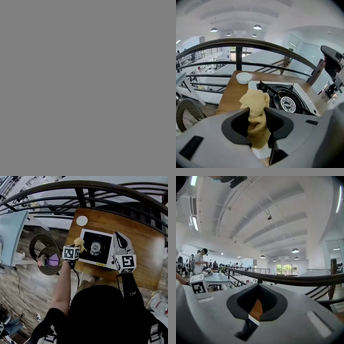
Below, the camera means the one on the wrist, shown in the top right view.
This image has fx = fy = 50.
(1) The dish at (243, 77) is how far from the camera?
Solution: ~0.329 m
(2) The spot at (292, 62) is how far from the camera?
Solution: ~3.350 m
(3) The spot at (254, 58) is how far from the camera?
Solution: ~1.821 m
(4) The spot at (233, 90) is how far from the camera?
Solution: ~0.252 m
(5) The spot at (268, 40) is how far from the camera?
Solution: ~4.078 m
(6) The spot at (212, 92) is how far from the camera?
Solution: ~0.673 m
